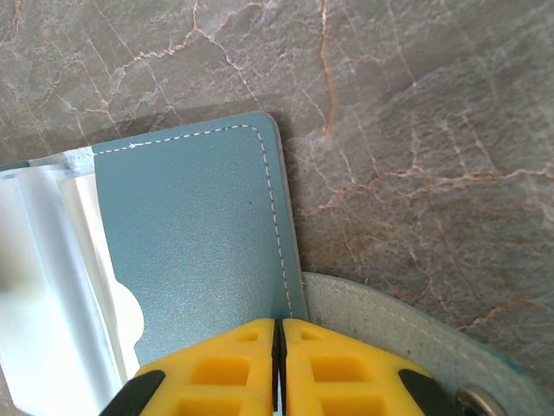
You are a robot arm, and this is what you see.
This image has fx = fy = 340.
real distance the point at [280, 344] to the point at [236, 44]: 0.073 meters.
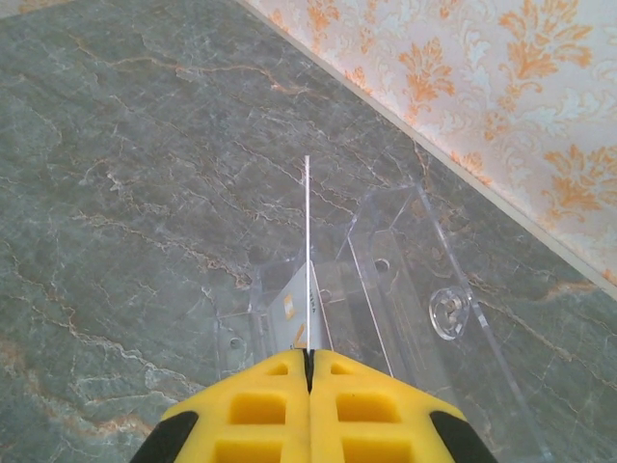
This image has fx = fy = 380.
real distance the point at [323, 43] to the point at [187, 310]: 0.301 meters.
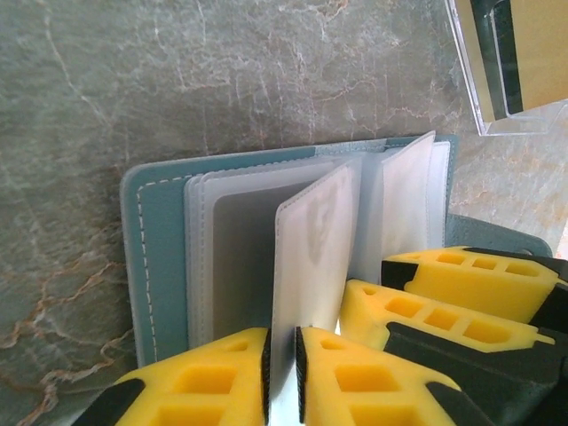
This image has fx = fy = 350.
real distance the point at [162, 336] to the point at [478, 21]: 0.171 meters.
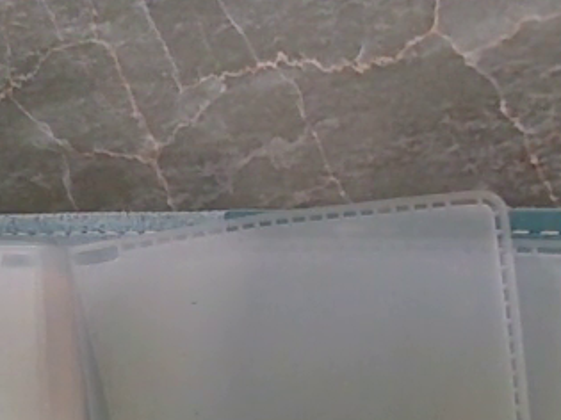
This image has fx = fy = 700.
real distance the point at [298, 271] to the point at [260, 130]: 0.020 meters.
